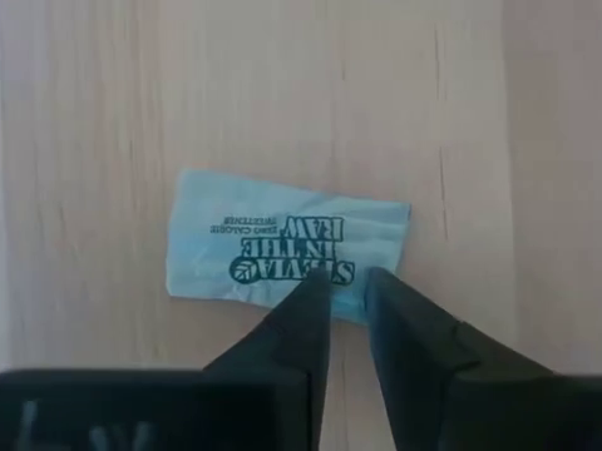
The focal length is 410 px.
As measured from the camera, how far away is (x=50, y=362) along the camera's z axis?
10.1 cm

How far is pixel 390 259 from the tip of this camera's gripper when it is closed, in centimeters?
2.0

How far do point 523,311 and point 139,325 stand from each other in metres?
0.091

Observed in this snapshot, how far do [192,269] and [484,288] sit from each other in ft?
0.224

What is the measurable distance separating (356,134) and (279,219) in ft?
0.087

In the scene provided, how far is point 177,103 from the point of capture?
95 millimetres

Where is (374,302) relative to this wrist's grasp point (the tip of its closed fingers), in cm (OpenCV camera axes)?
(0.4, -0.1, -1.6)

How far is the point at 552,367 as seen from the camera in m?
0.094

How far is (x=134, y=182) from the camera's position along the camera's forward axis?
0.097 m

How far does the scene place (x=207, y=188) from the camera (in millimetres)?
94

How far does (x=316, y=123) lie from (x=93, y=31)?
0.057 metres

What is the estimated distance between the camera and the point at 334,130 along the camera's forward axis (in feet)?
0.308

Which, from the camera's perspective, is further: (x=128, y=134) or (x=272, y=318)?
(x=128, y=134)

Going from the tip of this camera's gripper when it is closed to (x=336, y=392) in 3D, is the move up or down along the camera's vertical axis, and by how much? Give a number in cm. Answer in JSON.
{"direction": "down", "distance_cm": 2.2}

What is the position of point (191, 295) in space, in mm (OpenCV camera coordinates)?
(-25, 16, 95)

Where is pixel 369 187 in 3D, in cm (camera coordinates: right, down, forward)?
(1.6, -0.9, 9.4)

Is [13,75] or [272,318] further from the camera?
[13,75]

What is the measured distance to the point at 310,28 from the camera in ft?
0.304

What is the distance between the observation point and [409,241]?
9.4cm

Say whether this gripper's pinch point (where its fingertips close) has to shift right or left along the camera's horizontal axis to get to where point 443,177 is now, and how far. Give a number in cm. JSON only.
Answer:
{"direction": "right", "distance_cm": 2.0}

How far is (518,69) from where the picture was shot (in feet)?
0.298

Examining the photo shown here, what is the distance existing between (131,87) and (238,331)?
0.063 m

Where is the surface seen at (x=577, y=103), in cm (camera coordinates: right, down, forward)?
(6.3, -2.8, 9.0)

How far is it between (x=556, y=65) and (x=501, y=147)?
22 millimetres
